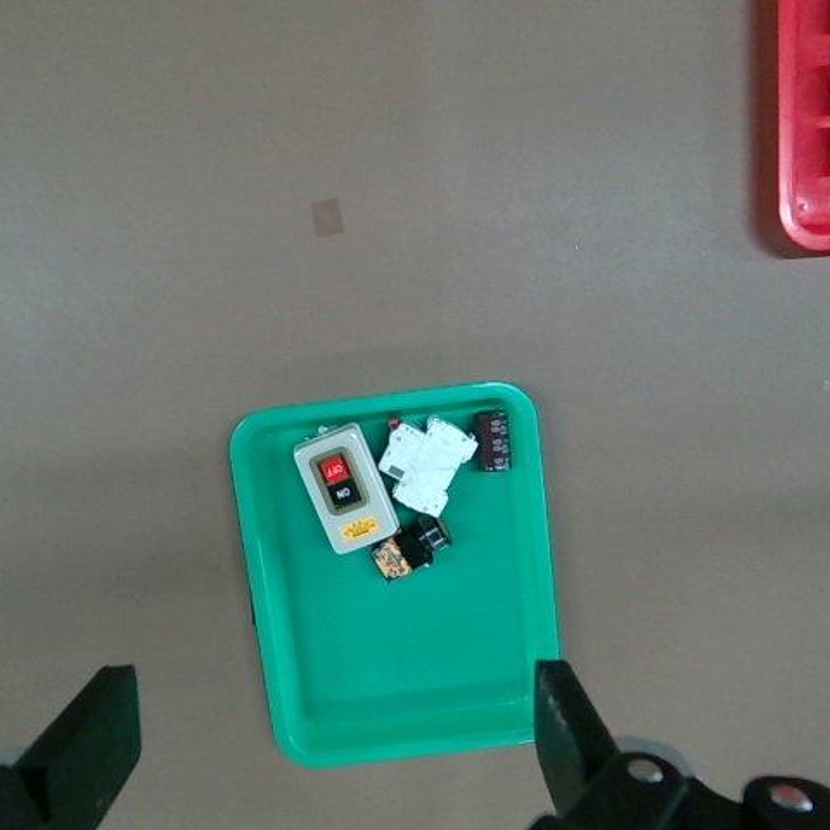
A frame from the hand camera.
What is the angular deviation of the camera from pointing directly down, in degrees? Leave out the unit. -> 8
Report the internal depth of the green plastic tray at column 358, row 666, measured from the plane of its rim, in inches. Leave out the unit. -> 1.0
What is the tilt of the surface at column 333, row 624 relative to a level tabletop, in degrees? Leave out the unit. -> 1
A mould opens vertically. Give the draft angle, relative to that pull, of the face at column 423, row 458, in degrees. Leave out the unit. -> 87
